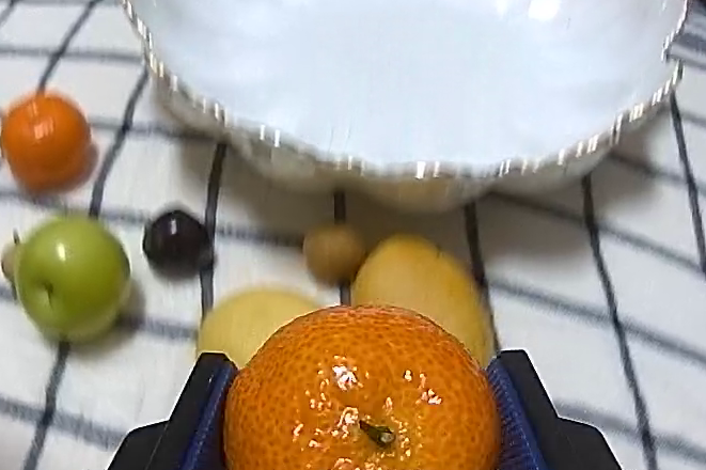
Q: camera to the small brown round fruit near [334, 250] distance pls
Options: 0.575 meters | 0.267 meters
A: 0.267 meters
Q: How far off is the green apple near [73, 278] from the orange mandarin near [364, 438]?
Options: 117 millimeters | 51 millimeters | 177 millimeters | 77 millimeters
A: 177 millimeters
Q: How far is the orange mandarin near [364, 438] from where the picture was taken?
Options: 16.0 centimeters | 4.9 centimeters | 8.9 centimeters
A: 8.9 centimeters
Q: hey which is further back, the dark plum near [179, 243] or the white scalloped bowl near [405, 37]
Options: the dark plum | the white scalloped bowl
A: the white scalloped bowl
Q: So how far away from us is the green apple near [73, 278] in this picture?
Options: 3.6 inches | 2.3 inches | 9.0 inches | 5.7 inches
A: 9.0 inches
